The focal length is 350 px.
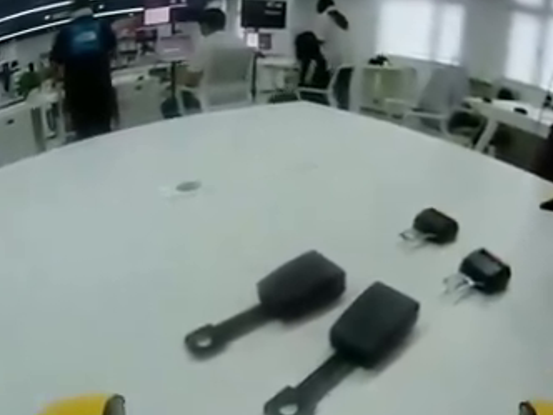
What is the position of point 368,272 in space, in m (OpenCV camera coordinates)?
(0.100, 0.071, 0.371)

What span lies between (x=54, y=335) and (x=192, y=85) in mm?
2932

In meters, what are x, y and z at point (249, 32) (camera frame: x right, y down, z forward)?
(-0.383, -2.181, 4.022)

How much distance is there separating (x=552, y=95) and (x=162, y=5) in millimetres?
4761

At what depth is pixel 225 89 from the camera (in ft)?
9.327

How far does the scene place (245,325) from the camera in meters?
0.301

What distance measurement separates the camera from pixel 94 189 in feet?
1.954

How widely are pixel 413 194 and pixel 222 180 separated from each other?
0.328 m

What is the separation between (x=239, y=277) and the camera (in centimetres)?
36.8

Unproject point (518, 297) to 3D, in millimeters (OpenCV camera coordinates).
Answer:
(269, 97, 318)

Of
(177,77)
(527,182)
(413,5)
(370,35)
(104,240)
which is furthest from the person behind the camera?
(370,35)

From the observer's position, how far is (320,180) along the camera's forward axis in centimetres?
60.9

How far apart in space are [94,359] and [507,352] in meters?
0.372

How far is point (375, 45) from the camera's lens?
17.405 ft

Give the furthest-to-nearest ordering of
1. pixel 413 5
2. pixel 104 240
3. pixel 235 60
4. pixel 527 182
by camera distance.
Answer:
pixel 413 5, pixel 235 60, pixel 527 182, pixel 104 240

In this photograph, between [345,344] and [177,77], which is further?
[177,77]

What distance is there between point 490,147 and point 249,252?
267.2 cm

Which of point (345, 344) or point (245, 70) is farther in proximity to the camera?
point (245, 70)

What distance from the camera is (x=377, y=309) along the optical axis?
275 millimetres

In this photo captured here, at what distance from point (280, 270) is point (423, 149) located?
0.638m

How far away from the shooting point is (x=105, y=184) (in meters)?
0.618

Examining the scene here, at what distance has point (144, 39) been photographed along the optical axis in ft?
11.575
